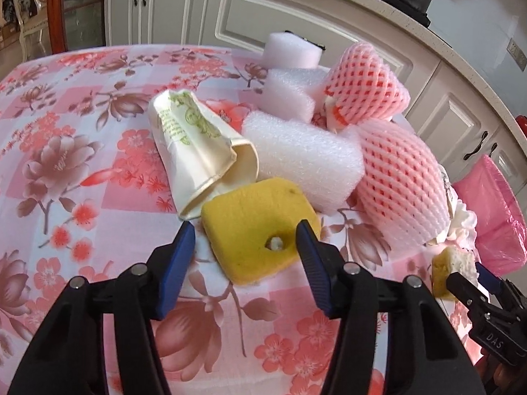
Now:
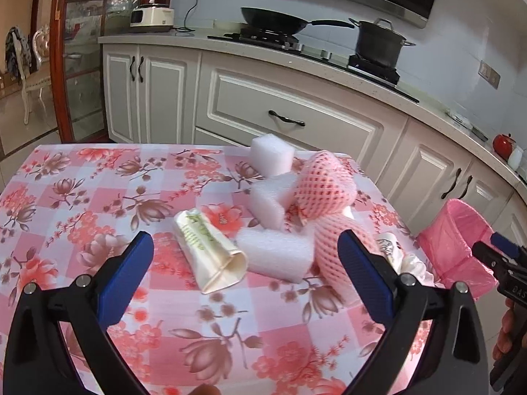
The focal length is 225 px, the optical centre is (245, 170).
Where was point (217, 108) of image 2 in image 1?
[227, 27]
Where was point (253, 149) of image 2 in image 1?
[269, 45]
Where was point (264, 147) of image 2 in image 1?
[283, 42]
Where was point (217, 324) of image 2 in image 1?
[201, 274]
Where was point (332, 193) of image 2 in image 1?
[384, 85]
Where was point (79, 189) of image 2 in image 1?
[48, 93]
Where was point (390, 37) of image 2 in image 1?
out of view
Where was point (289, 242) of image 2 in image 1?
[326, 141]
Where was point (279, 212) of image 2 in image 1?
[307, 104]
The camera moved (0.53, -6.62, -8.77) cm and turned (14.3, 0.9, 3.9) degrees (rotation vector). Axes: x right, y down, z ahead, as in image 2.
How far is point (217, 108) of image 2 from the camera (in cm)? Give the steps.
Match in image 1: (227, 27)
Lens distortion: too large to triangulate
Depth by eye ≈ 83.2 cm
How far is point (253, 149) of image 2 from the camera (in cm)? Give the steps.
Match in image 1: (269, 45)
Lens distortion: too large to triangulate
Depth by eye ≈ 41.0 cm
